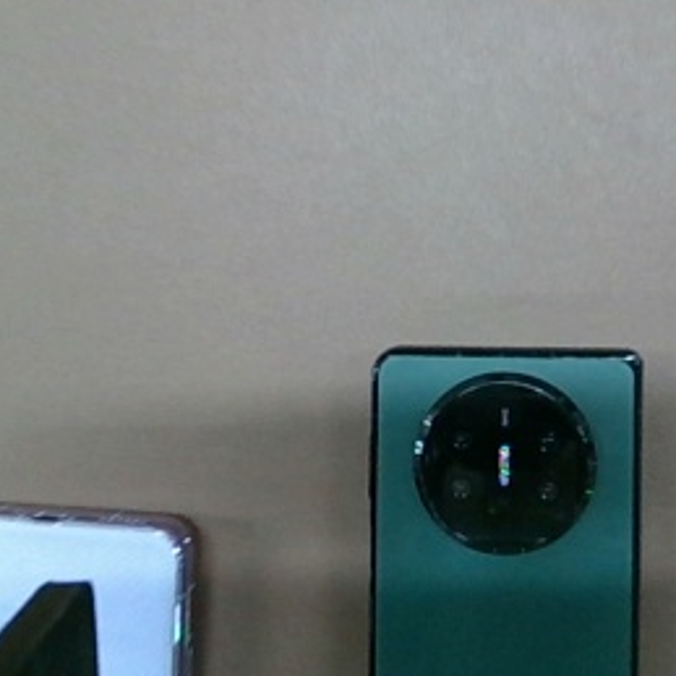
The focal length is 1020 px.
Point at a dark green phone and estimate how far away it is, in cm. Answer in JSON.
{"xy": [499, 447], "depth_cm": 25.0}
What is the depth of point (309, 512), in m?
0.275
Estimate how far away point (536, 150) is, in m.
0.273
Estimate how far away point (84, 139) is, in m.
0.278
